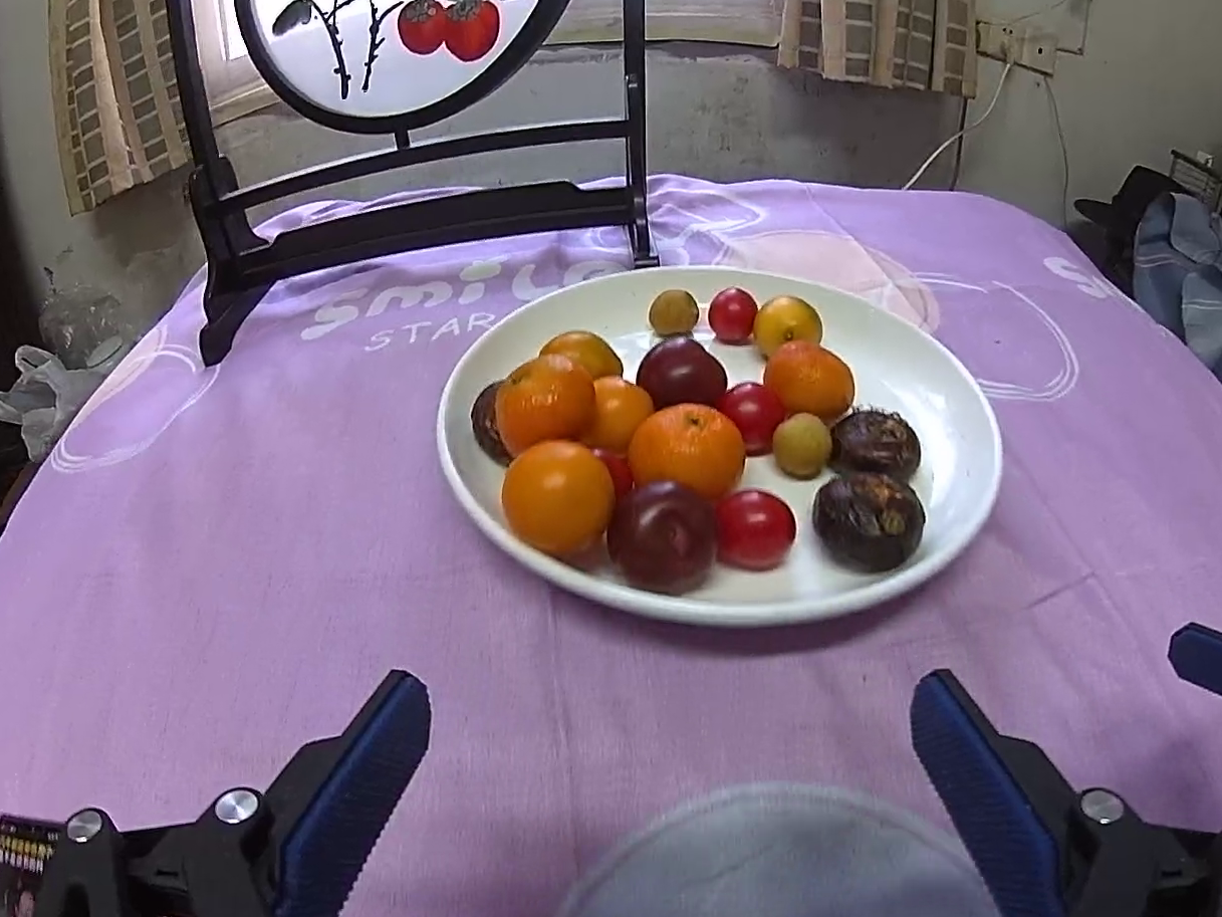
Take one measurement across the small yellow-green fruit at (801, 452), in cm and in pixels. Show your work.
True size ≈ 2.9 cm
Endpoints: (801, 413), (801, 480)
Size in the image = 480 - 413 = 67 px
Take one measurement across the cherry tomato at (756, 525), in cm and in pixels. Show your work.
True size ≈ 3.0 cm
Endpoints: (754, 489), (759, 571)
Size in the image = sqrt((759 - 754)^2 + (571 - 489)^2) = 82 px
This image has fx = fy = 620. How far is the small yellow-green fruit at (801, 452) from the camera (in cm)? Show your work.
Distance from the camera = focal length * true size / size in the image = 620 * 2.9 / 67 = 26.8 cm
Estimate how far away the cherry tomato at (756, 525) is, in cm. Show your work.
Distance from the camera = focal length * true size / size in the image = 620 * 3.0 / 82 = 22.7 cm
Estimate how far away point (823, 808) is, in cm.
17.4
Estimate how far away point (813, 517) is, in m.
0.228
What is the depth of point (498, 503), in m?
0.233
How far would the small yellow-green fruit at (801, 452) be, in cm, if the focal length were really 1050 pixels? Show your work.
Distance from the camera = focal length * true size / size in the image = 1050 * 2.9 / 67 = 45.4 cm
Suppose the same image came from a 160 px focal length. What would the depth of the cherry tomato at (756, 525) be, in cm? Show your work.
Distance from the camera = focal length * true size / size in the image = 160 * 3.0 / 82 = 5.9 cm
